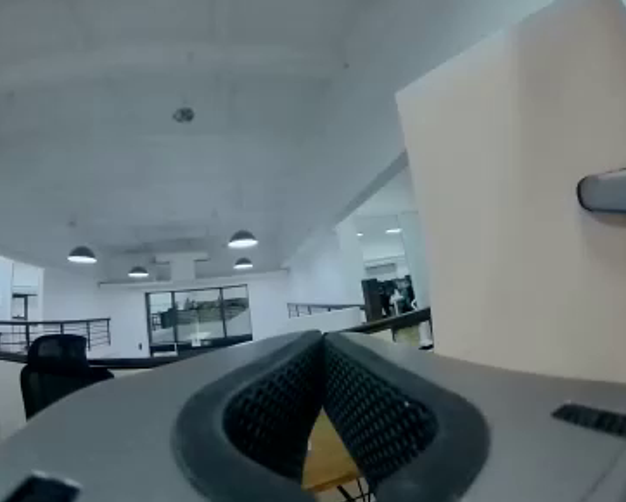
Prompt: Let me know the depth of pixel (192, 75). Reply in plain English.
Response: The estimated depth of pixel (192, 75) from the camera is 2.29 metres.

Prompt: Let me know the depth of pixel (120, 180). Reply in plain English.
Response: The estimated depth of pixel (120, 180) from the camera is 3.93 metres.

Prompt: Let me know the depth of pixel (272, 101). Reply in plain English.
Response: The estimated depth of pixel (272, 101) from the camera is 2.94 metres.

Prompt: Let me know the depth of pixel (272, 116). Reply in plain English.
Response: The estimated depth of pixel (272, 116) from the camera is 3.25 metres.

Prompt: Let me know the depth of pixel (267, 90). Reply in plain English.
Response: The estimated depth of pixel (267, 90) from the camera is 2.76 metres.

